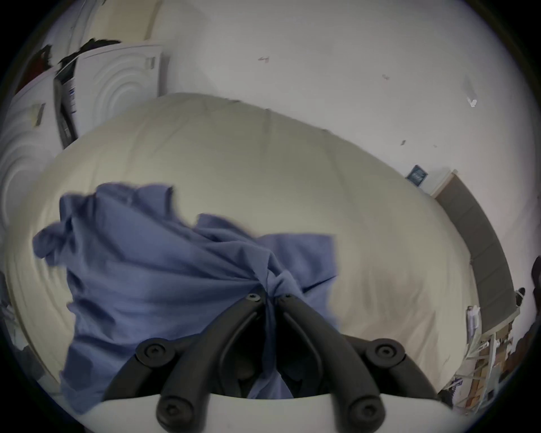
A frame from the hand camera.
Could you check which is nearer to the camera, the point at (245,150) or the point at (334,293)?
the point at (334,293)
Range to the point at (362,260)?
9.2 in
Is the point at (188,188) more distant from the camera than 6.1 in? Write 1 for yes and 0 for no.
1
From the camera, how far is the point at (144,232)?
6.3 in
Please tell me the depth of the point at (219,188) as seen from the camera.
9.3 in
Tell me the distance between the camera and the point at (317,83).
24.9 in
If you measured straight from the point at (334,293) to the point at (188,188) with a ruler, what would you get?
10.0 in
